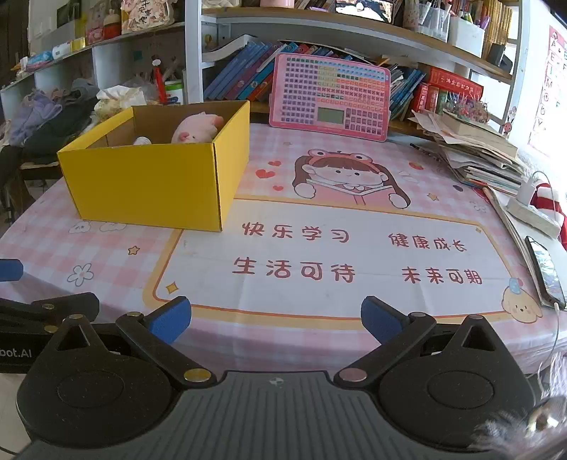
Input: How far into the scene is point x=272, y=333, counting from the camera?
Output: 23.3cm.
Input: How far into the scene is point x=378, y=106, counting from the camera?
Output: 61.4cm.
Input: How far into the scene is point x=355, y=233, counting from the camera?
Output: 34.7cm.
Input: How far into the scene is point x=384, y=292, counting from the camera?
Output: 27.3cm.
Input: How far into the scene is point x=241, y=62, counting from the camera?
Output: 64.9cm.
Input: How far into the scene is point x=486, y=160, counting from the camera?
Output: 47.3cm.
